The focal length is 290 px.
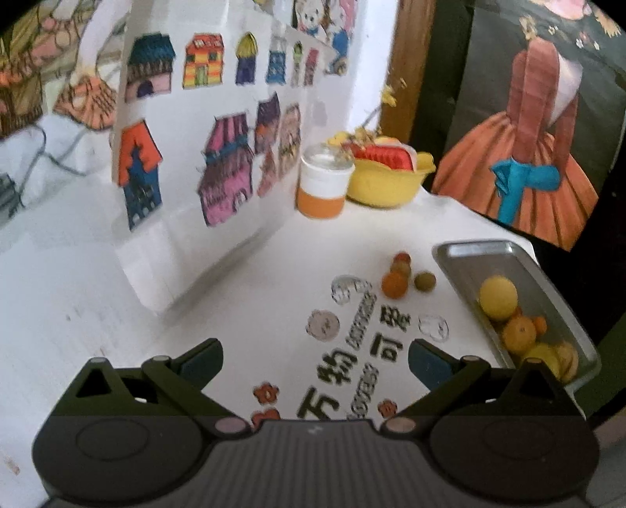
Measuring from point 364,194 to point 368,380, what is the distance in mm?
338

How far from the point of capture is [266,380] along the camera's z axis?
0.788 ft

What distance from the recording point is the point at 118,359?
20.3 cm

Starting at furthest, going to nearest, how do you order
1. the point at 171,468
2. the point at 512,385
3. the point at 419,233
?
the point at 419,233
the point at 512,385
the point at 171,468

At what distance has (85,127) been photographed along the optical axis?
0.381 ft

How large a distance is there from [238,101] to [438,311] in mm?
323

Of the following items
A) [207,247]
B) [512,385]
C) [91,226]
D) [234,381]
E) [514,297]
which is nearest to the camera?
[512,385]

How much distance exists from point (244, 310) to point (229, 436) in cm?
24.9

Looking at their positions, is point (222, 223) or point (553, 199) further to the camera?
point (553, 199)

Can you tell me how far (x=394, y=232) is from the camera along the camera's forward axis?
464mm

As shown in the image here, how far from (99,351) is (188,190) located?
158mm

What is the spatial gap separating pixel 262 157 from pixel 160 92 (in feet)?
0.51

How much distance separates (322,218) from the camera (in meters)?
0.46

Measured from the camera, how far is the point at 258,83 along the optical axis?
0.24 meters

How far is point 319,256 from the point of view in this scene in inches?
15.30

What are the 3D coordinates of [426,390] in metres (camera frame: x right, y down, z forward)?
(0.108, 0.115, 0.249)

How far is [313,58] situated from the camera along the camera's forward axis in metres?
0.33

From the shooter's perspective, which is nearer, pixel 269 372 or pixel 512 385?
pixel 512 385

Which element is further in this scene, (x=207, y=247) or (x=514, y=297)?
(x=514, y=297)

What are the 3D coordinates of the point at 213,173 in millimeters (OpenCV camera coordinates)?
(-94, -91, 246)

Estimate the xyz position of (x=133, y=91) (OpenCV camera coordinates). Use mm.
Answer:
(-118, -118, 134)

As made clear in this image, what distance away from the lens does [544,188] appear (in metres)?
0.67

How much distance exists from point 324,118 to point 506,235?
0.46 m
